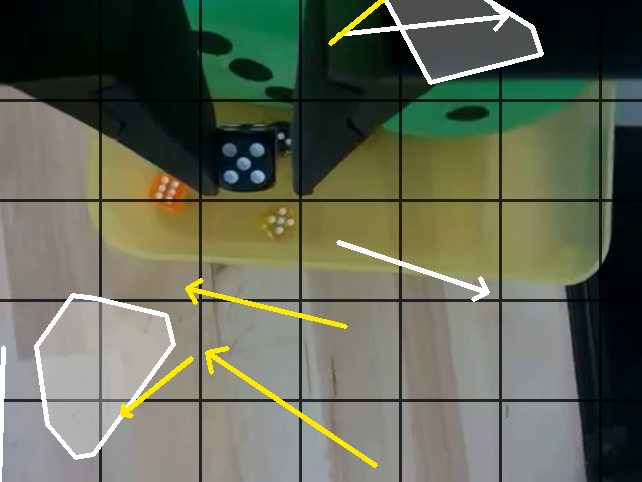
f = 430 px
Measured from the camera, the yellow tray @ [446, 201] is 23 cm away.
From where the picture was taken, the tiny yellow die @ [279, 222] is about 21 cm away.
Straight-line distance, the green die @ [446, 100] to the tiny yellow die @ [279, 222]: 9 cm.
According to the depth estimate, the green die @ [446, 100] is 18 cm from the camera.
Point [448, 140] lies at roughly 23 cm from the camera.
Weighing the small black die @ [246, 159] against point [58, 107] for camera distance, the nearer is point [58, 107].
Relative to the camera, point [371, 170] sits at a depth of 22 cm.
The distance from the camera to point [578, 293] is 25 cm.
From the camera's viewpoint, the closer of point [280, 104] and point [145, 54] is point [145, 54].
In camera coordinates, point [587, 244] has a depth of 17 cm.
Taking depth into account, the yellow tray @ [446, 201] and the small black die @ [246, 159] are 15 cm apart.
